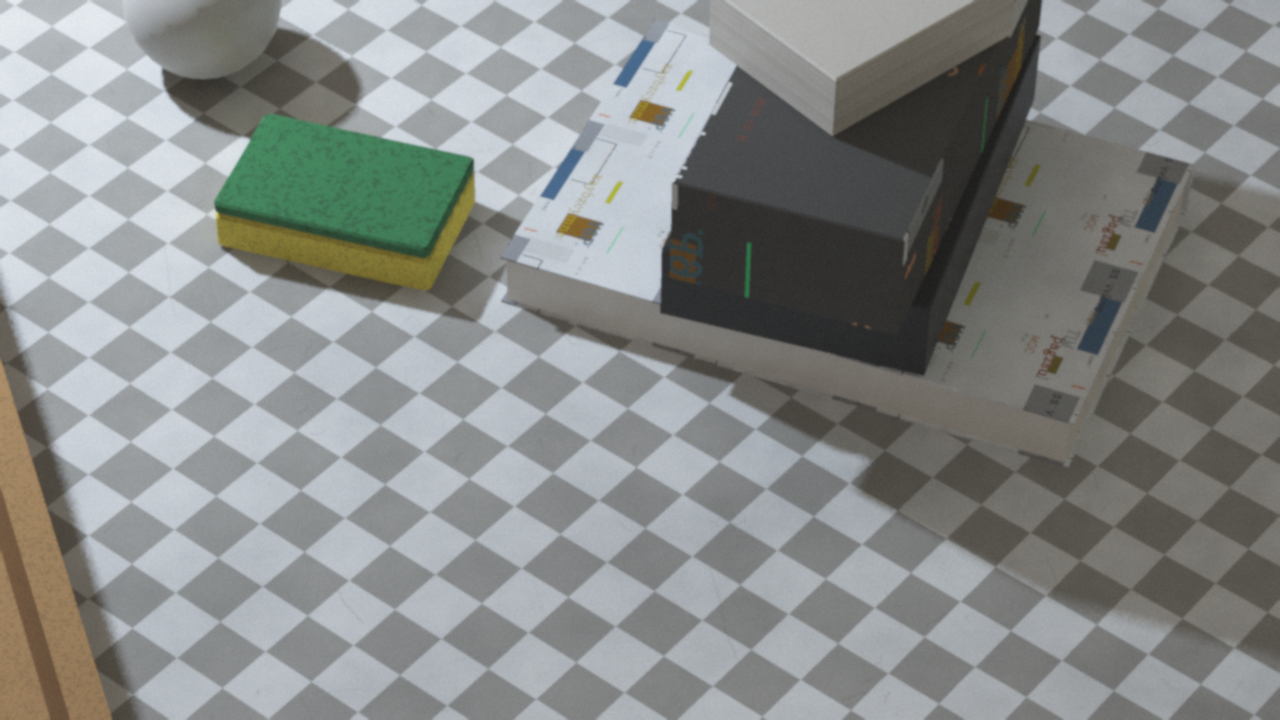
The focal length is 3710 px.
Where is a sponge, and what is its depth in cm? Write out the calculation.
Location: (346, 201)
Endpoints: (229, 175), (461, 226)
Span in the image = sqrt((461 - 229)^2 + (226 - 175)^2) = 238 px
Physical span ≈ 9.6 cm
Distance = focal length * physical span / span in the image = 3710 * 9.6 / 238 = 149.6 cm
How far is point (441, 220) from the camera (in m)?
1.476
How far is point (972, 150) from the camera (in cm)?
143.2
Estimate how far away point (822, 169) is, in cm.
137.2
